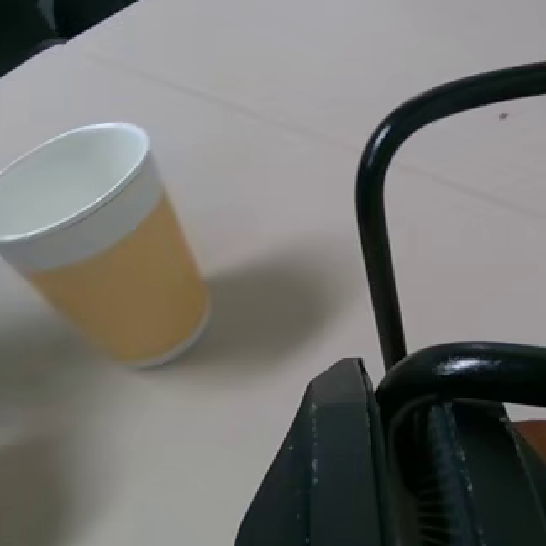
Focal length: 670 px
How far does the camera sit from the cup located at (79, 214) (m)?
0.240 metres.

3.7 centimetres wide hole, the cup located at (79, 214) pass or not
Nope.

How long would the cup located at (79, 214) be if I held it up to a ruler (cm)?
10.3 centimetres.

